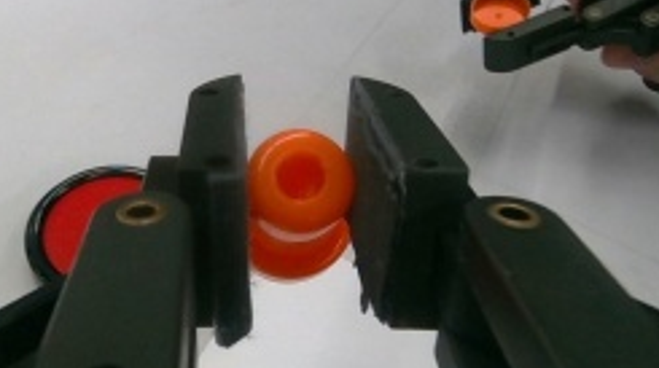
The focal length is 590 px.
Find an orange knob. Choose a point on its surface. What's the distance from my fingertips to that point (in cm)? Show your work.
Where the fingertips would meet: pixel (281, 157), depth ≈ 10.8 cm
Orange knob: pixel (299, 175), depth ≈ 10.5 cm
Ahead = object depth - fingertip depth = 10.5 - 10.8 = -0.3 cm
Right of the fingertips ≈ 0.3 cm
Down from the fingertips ≈ 0.3 cm
Distance = √(ahead² + right² + down²) = √((-0.3)² + 0.3² + 0.3²) = 0.5 cm
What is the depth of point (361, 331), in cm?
23.1
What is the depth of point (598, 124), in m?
0.344
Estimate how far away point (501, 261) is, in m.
0.067
